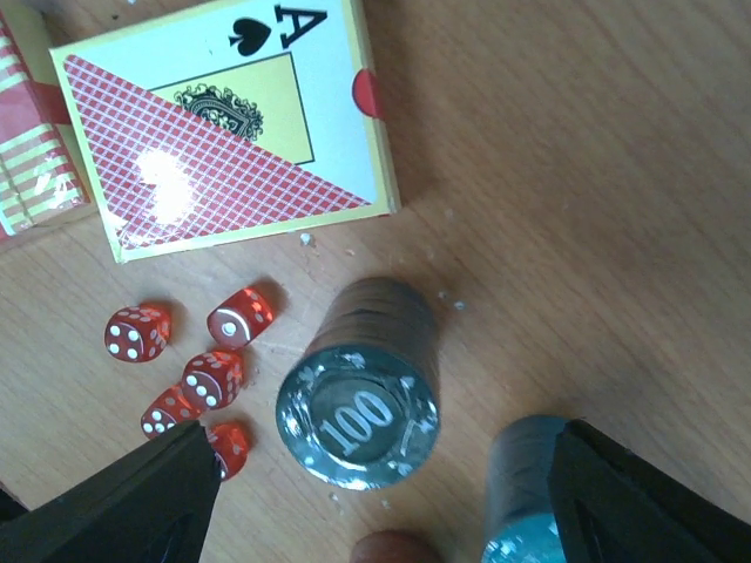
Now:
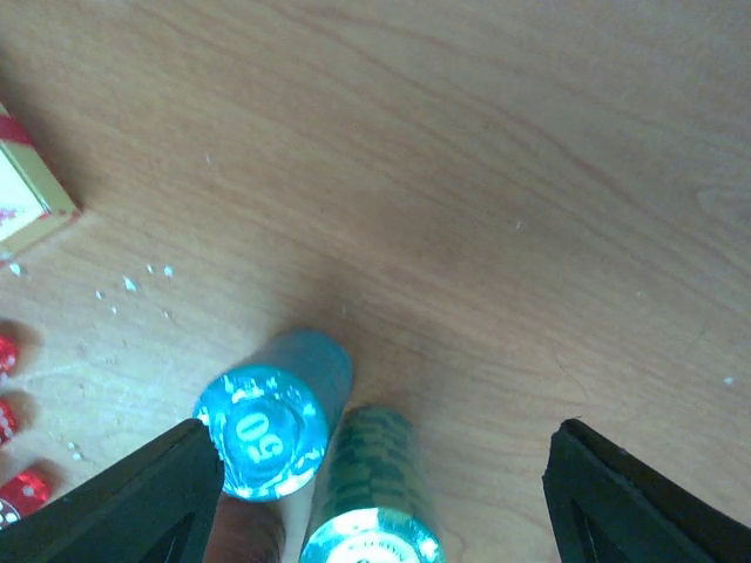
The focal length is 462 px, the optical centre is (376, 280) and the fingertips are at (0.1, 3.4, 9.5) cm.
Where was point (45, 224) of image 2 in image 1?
[361, 211]
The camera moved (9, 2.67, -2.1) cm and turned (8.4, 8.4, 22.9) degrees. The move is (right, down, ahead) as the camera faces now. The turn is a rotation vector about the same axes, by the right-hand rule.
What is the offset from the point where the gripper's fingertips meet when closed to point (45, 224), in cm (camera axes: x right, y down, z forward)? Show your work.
In image 1: (361, 211)
Lens distortion: small
Without the rotation = (361, 211) rotated by (-8.4, -8.4, -22.9) degrees = (282, 302)
Parallax in x = 282 - 45 = 237 px
Pixels from centre = 282 - 376 = -94 px
Depth = (focal length * move right - pixels from centre * move ahead) / parallax = (462 * 9 - (-94) * (-2.1)) / 237 = (4158 - 197.4) / 237 = 3960.6 / 237 = 16.7 cm
Right of the camera: about -12.2 cm
Down from the camera: about -2.1 cm
From the fingertips = (right, down, depth) - fingertips = (-12.2, -2.1, 16.7) - (0.1, 3.4, 9.5) = (-12.3, -5.5, 7.2) cm
Between the fingers? no
